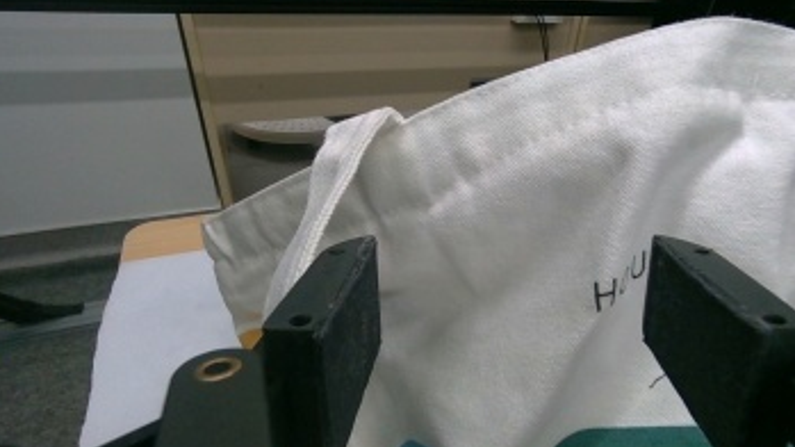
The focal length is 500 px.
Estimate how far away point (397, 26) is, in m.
1.411
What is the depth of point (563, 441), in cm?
16.5
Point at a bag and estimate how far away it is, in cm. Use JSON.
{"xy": [668, 135], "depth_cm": 14.9}
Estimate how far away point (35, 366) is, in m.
1.027
